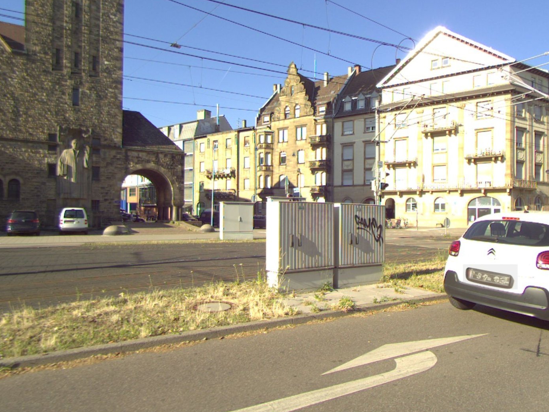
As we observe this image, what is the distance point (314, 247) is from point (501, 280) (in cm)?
276

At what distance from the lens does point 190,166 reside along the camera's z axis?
75.8 m

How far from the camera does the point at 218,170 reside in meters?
70.8

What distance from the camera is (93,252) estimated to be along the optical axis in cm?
1256

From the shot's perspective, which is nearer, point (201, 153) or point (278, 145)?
point (278, 145)

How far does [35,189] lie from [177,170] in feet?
36.3

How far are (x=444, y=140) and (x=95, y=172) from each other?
1544 inches

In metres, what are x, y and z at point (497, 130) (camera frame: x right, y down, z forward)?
(25.95, -8.44, 44.18)

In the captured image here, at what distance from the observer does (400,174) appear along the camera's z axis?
51.2 metres

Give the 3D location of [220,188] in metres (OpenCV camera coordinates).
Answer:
(-9.58, -2.99, 70.47)

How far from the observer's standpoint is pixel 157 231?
2963 centimetres

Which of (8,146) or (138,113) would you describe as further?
(138,113)

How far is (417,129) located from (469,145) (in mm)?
6673

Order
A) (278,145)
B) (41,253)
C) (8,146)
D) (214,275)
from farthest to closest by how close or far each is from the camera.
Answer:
(278,145) → (8,146) → (41,253) → (214,275)

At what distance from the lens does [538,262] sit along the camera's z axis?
14.7 ft

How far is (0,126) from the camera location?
3029 cm

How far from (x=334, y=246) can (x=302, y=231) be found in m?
0.76

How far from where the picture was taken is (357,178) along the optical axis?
54838 millimetres

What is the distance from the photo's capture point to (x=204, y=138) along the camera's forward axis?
73.8 metres

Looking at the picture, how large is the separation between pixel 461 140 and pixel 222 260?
44.3 metres

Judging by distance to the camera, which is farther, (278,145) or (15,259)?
(278,145)

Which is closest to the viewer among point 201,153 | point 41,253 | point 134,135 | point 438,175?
point 41,253

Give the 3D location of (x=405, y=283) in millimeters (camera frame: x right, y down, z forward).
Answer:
(2380, 1359, 6966)
